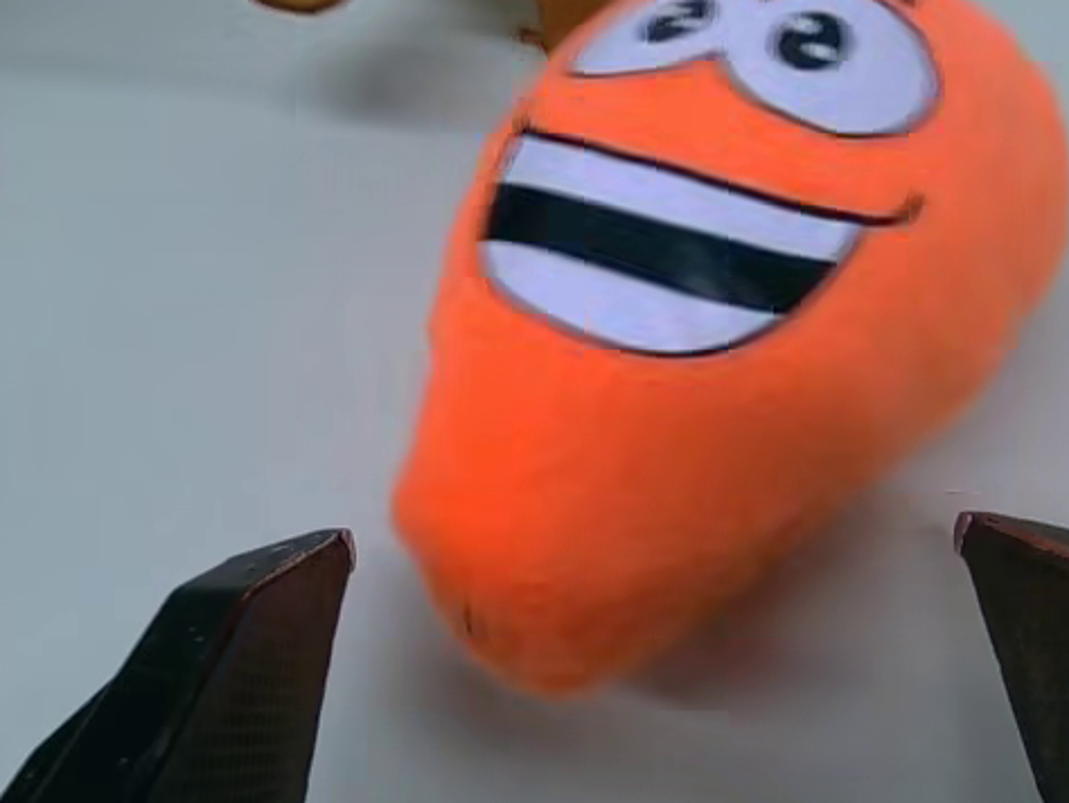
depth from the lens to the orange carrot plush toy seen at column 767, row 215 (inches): 3.7
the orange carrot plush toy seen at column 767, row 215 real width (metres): 0.062
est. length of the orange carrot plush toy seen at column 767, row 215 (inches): 3.8
